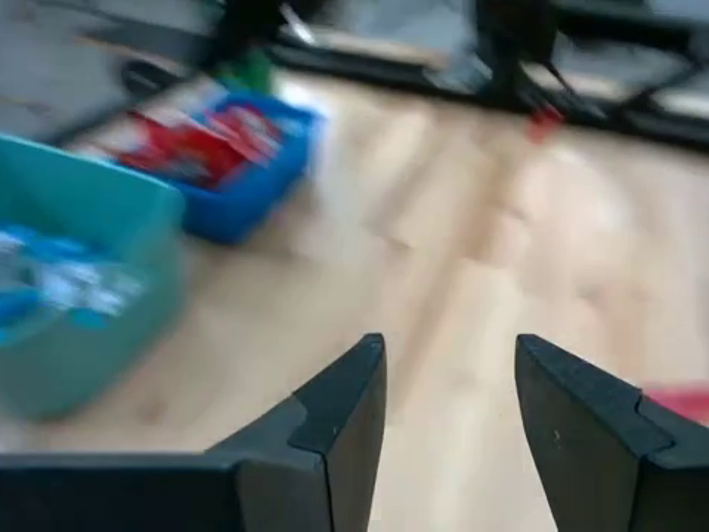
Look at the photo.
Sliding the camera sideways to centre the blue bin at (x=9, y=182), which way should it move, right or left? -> left
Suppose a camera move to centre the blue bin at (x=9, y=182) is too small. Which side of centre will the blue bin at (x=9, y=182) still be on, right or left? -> left
